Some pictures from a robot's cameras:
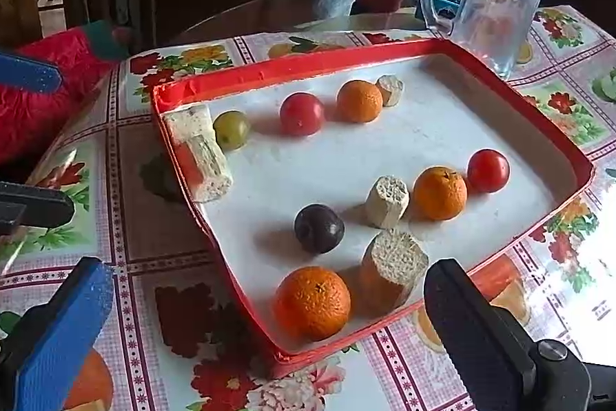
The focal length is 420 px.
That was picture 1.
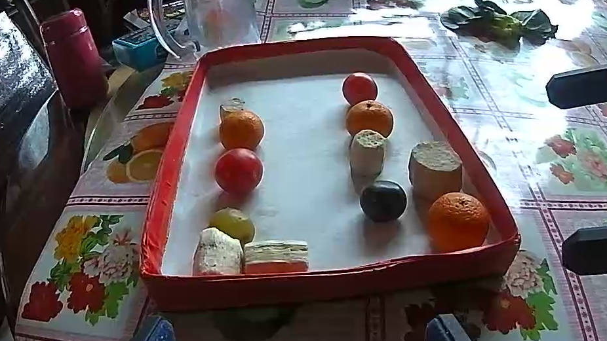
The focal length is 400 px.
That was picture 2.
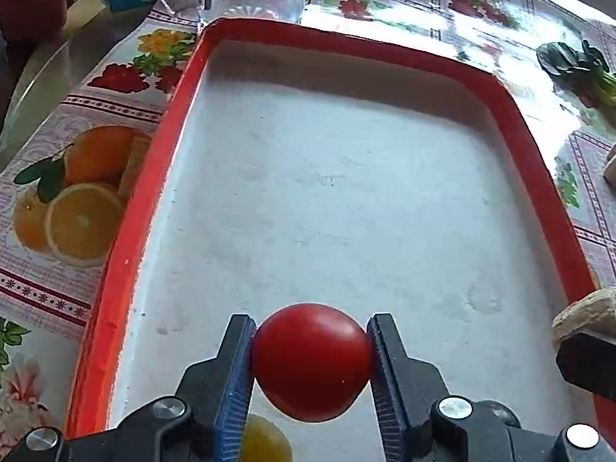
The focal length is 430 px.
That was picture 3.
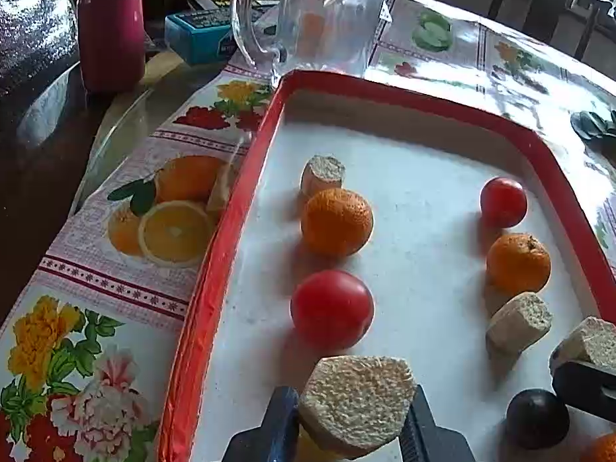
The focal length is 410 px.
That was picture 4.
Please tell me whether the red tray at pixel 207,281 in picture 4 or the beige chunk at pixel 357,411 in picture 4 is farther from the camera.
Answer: the red tray
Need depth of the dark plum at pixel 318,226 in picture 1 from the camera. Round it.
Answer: 22 cm
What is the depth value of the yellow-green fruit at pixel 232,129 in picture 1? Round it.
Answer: 27 cm
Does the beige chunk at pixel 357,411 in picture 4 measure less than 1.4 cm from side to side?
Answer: no
